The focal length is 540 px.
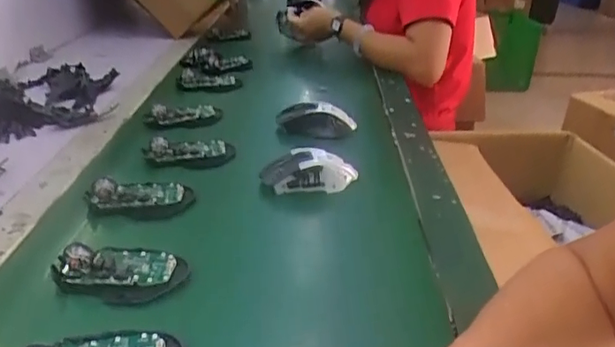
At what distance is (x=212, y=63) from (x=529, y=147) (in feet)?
2.048

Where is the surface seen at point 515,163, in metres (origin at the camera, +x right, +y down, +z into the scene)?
(0.360, -0.018, 0.935)

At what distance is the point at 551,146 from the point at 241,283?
61.5 cm

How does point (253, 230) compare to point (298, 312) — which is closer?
point (253, 230)

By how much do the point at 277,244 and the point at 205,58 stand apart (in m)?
0.592

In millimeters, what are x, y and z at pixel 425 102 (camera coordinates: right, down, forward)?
(250, -151, 1144)

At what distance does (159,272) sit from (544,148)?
28.84 inches

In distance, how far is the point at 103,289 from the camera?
469mm

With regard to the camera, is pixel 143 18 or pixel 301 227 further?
pixel 143 18

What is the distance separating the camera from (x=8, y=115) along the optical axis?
848 mm

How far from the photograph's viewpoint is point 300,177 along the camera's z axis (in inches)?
24.81

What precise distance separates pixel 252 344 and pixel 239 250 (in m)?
0.157

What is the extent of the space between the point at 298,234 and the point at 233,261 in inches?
3.38

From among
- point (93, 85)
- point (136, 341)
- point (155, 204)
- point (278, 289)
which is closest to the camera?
point (136, 341)

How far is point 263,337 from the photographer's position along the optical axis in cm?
71.8

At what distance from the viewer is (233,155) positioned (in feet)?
2.412

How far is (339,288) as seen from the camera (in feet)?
2.286

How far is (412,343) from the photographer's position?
76.7 centimetres

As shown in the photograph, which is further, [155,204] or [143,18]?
[143,18]

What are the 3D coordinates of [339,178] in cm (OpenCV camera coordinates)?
(3.8, 0.6, 63.1)

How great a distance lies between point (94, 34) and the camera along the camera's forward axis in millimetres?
1441

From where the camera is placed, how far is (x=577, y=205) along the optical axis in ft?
3.245

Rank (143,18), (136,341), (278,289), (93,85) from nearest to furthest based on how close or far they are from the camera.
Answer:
1. (136,341)
2. (278,289)
3. (93,85)
4. (143,18)
